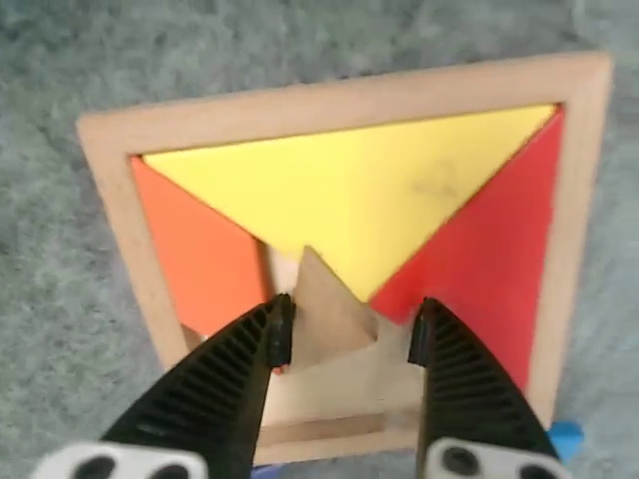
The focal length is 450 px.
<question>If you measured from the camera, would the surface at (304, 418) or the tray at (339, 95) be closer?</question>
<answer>tray at (339, 95)</answer>
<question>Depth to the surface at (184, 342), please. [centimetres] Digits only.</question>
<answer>13.6</answer>
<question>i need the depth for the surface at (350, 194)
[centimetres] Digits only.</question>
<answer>11.7</answer>
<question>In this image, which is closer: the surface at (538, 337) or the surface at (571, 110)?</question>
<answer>surface at (571, 110)</answer>
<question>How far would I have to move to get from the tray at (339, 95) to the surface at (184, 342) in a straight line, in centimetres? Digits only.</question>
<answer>8.4</answer>
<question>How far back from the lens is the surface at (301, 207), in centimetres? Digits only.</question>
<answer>11.8</answer>
